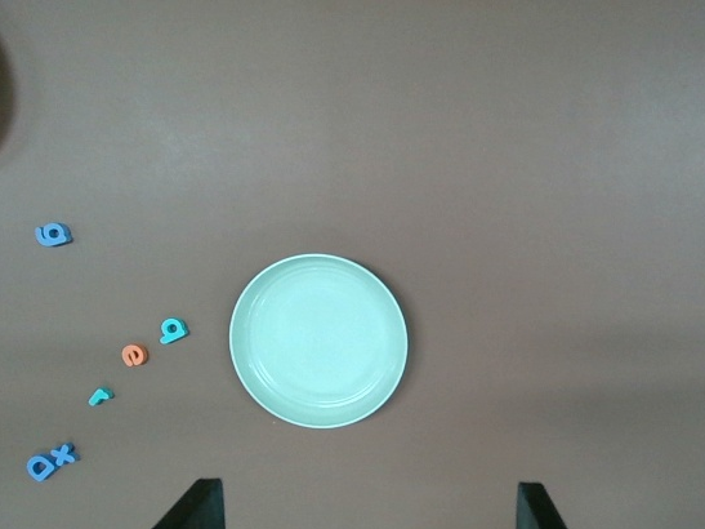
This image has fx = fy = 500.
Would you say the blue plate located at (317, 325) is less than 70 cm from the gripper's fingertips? yes
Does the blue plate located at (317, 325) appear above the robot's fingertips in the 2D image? yes
